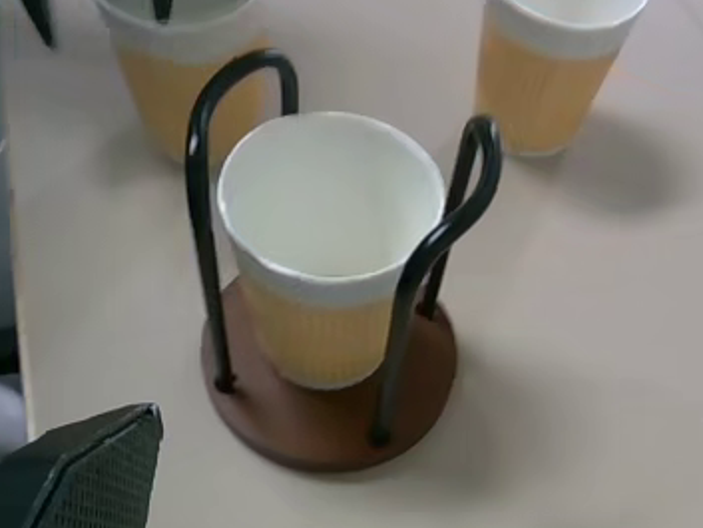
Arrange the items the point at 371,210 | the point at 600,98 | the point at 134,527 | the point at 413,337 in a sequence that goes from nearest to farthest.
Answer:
the point at 134,527
the point at 371,210
the point at 413,337
the point at 600,98

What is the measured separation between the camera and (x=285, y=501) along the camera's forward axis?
0.29 metres

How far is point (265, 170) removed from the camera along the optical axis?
10.19 inches

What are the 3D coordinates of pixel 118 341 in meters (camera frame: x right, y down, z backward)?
(-0.097, 0.033, -0.327)

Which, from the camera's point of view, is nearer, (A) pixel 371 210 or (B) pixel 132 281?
(A) pixel 371 210

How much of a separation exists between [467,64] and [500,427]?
0.22 meters

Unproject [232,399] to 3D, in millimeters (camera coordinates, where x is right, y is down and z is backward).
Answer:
(-47, 53, -305)

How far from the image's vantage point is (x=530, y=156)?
40.6 cm

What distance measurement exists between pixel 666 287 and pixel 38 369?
0.28m

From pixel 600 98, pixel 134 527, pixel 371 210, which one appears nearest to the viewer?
pixel 134 527

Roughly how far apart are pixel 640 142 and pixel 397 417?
215 mm

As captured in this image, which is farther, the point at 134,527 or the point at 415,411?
the point at 415,411

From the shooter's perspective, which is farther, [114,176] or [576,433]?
[114,176]

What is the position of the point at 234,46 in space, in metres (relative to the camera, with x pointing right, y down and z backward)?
(-0.049, -0.090, -0.338)

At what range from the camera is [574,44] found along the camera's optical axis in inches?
13.59

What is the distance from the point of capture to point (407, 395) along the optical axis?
0.31 meters

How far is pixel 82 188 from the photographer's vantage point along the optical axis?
37.5cm

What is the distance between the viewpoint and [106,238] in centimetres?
35.9

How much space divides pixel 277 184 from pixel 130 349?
0.11 m

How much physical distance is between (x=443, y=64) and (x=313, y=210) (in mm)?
206

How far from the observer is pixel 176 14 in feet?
1.22

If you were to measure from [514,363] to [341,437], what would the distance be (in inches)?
3.32

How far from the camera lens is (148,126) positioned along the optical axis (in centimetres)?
37.2
